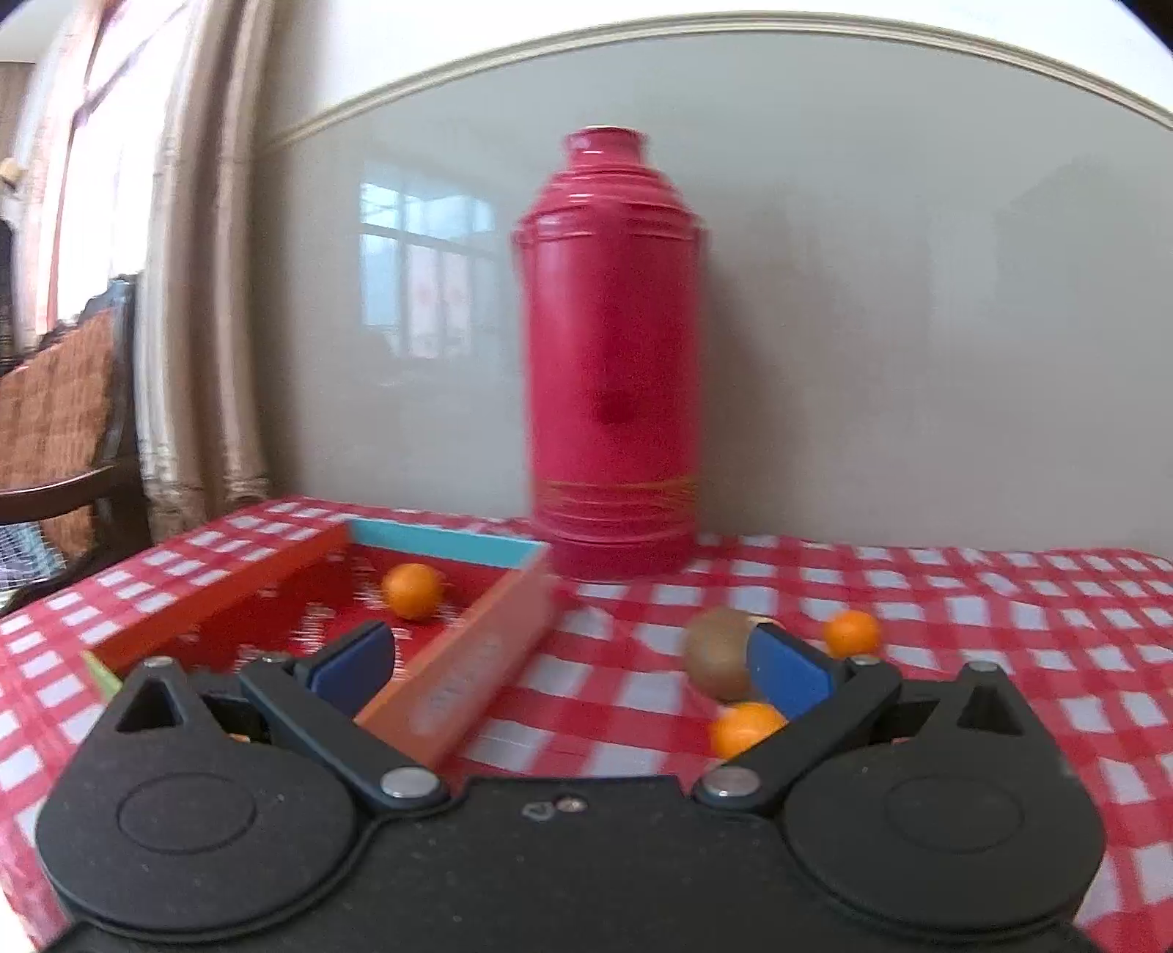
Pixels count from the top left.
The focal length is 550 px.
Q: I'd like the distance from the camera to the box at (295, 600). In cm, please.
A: 35.1
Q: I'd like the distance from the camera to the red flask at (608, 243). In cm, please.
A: 33.2
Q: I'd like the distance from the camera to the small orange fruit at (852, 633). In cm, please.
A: 29.2
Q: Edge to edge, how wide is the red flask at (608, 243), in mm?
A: 134
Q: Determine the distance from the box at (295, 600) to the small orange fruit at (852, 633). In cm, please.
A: 37.2
